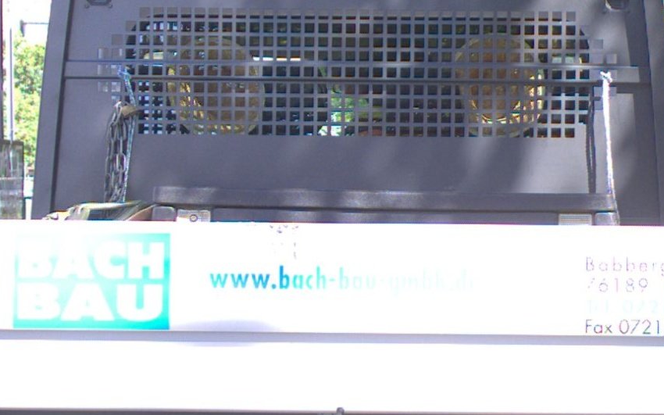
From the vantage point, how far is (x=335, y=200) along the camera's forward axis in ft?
26.7

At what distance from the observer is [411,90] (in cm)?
813

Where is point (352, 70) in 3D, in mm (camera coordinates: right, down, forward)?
(63, -412, 8143)

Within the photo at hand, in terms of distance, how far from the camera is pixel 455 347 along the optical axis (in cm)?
573

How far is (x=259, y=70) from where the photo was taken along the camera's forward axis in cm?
817

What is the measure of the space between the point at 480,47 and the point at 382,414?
8.52 feet

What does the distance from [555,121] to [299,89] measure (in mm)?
783

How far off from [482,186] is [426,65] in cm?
41

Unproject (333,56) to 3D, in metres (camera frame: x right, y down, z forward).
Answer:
(0.00, -0.45, 8.02)

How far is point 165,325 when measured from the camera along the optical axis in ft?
18.8

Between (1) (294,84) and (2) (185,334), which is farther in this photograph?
(1) (294,84)

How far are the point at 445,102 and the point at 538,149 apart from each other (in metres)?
0.32

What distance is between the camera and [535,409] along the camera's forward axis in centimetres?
571

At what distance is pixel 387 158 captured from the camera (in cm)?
814

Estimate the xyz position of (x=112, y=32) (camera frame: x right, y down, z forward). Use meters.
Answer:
(-0.67, -0.53, 8.17)

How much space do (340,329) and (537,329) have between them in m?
0.42

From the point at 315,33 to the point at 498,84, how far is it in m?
0.58

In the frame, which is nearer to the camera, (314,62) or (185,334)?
(185,334)

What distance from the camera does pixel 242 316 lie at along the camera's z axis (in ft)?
18.8

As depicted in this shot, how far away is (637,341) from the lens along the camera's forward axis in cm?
569

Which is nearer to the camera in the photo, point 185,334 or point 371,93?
point 185,334
